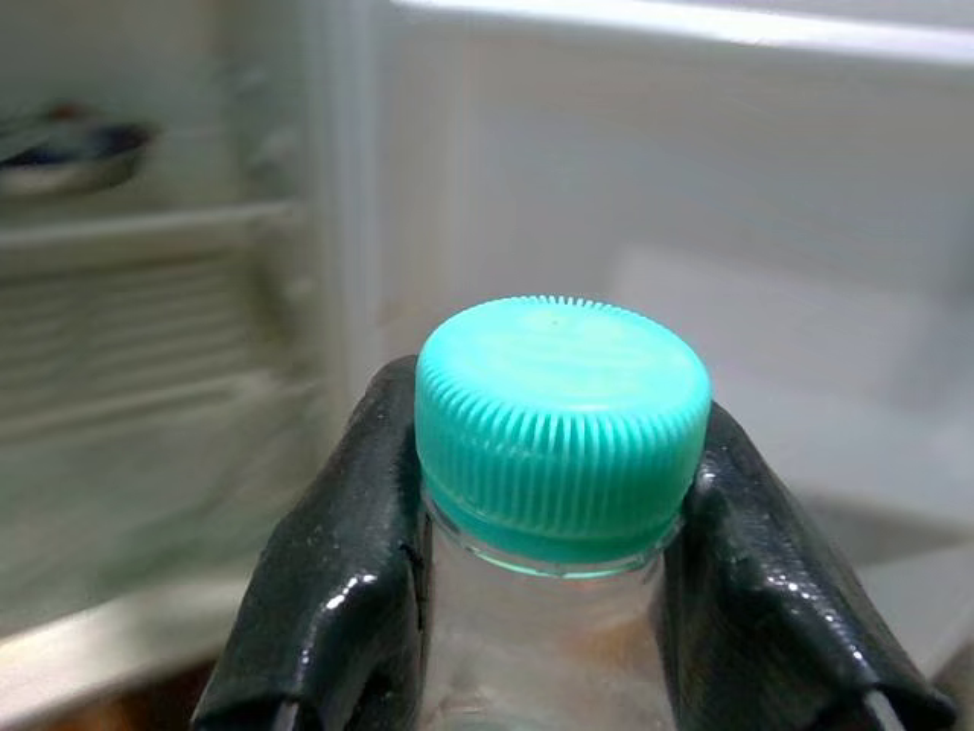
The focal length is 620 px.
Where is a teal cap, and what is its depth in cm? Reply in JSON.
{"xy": [563, 419], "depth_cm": 5.8}
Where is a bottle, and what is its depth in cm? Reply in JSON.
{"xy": [556, 520], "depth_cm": 6.0}
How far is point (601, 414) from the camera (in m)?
0.059
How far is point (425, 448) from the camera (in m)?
0.066
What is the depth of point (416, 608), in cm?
6.1
